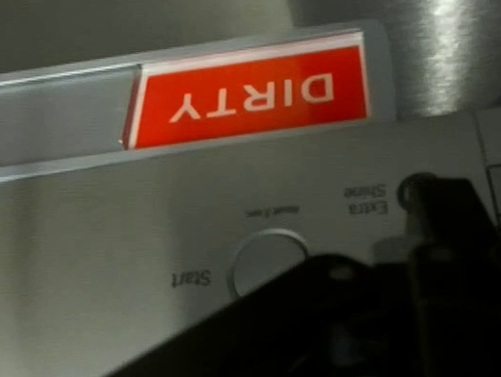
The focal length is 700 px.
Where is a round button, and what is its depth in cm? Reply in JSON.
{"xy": [273, 251], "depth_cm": 18.5}
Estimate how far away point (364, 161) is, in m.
0.196
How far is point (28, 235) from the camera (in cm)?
20.5
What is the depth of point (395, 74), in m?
0.237
